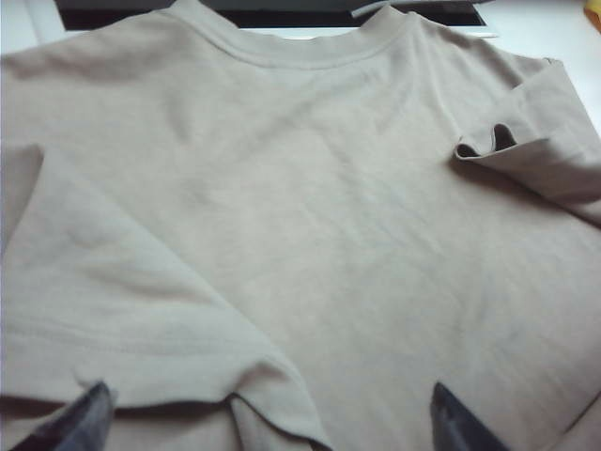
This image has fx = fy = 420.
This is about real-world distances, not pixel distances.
Calculate the distance from point (209, 430) to point (164, 241).
Answer: Approximately 8.6 centimetres.
Answer this for the image: point (531, 290) closer to the camera than point (474, 99)? Yes or no?
Answer: Yes.
Distance from camera to point (569, 149) minus distance to point (221, 378): what is it?
Answer: Point (569, 149) is 13.8 centimetres farther back.
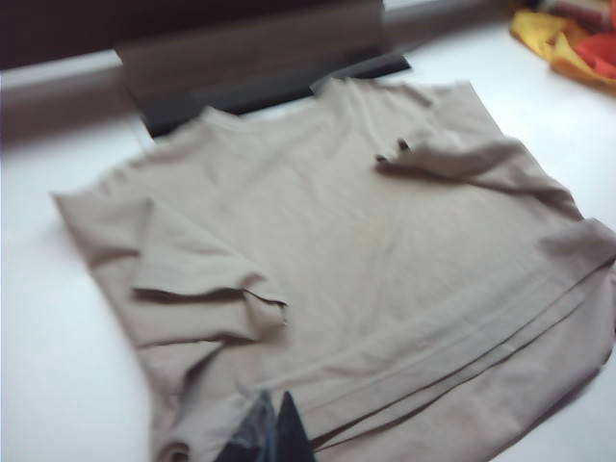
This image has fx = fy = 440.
Calculate the distance from point (198, 245) to point (299, 56).
Answer: Approximately 33.0 centimetres.
Answer this for the image: point (89, 327) closer to the camera than point (343, 221)? Yes or no?
Answer: Yes.
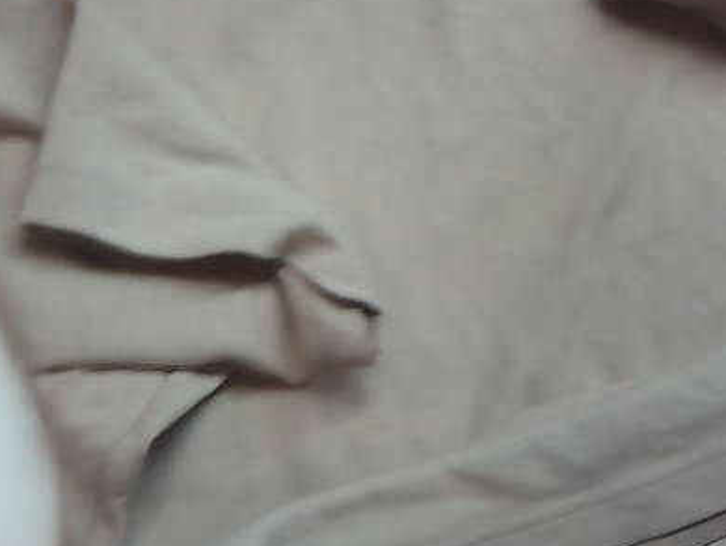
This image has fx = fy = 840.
Calculate the distance from point (661, 435) to point (88, 381).
Answer: Approximately 21.6 centimetres.
Answer this for the image: point (242, 354) closer to the camera than point (684, 23)? Yes or no?
Answer: Yes.
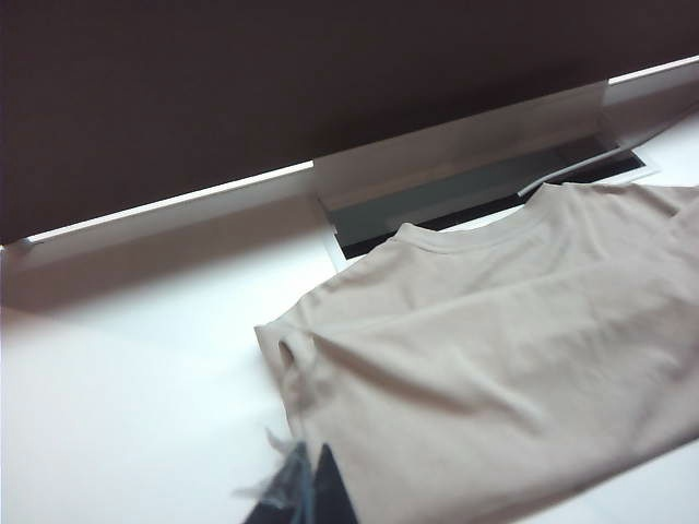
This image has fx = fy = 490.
Calculate the distance from point (460, 435) to point (374, 214).
Answer: Approximately 25.4 centimetres.
